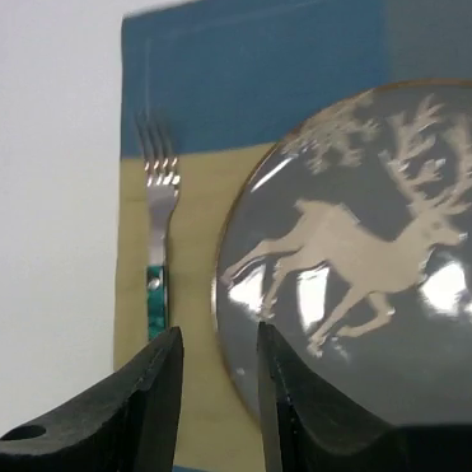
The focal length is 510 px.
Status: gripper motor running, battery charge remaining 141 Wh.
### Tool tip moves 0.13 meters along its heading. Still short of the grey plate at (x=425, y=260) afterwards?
no

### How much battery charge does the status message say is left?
141 Wh

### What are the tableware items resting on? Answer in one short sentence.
They are resting on a blue and yellowish mat or cloth on a white surface.

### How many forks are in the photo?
One fork

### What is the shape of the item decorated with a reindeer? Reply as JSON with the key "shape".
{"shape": "round"}

